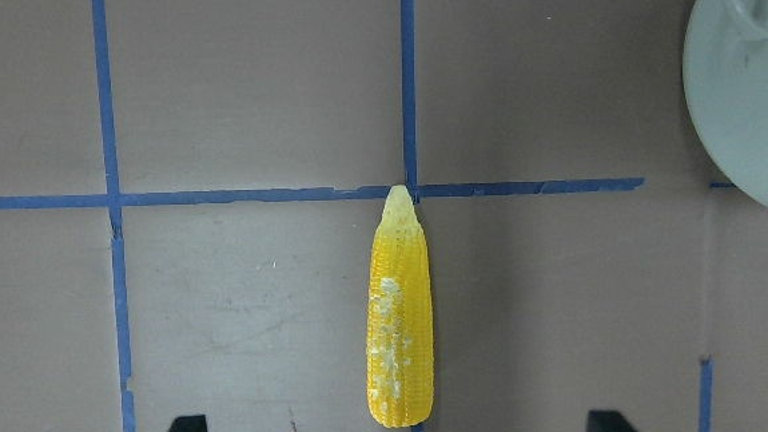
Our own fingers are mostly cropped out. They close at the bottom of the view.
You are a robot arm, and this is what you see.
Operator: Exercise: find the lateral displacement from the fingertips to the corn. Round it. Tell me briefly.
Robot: Roughly 3 centimetres right.
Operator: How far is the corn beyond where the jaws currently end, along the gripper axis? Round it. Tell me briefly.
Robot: Approximately 31 centimetres.
